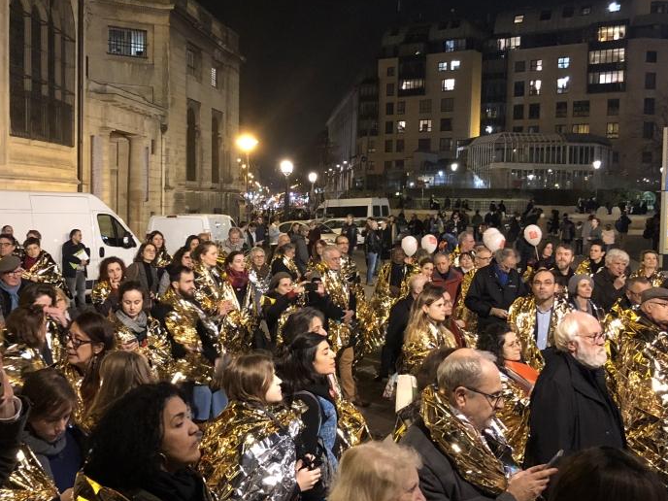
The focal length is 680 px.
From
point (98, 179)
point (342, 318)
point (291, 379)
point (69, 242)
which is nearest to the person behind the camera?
point (291, 379)

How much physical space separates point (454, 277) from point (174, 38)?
91.9 ft

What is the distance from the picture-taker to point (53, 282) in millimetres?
9891

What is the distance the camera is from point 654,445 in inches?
203

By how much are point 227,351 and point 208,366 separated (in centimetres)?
67

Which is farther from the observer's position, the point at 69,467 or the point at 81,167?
the point at 81,167

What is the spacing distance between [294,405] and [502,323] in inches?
173

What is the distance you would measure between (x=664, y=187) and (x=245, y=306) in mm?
14913

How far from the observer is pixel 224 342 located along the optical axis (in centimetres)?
725

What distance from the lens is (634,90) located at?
262 feet

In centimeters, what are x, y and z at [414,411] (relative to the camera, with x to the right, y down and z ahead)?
(40, 81, 341)

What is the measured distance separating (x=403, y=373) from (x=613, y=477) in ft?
14.4

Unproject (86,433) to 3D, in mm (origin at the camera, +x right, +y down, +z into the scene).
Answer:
(-1403, 1039, 3797)

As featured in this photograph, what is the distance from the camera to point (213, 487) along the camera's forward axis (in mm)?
2795

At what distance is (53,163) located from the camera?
21929mm

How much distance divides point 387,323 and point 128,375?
5524 millimetres

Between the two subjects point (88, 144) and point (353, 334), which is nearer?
point (353, 334)

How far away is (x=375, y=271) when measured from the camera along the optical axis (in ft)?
74.7

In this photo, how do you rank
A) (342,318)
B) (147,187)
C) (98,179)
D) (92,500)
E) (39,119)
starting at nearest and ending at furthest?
(92,500)
(342,318)
(39,119)
(98,179)
(147,187)

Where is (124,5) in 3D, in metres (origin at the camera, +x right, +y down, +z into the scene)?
(-9.80, -11.48, 31.37)

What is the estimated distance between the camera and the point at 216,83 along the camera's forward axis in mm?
41400

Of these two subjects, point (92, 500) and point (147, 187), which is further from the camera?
point (147, 187)

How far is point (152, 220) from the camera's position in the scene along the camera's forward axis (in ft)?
63.3
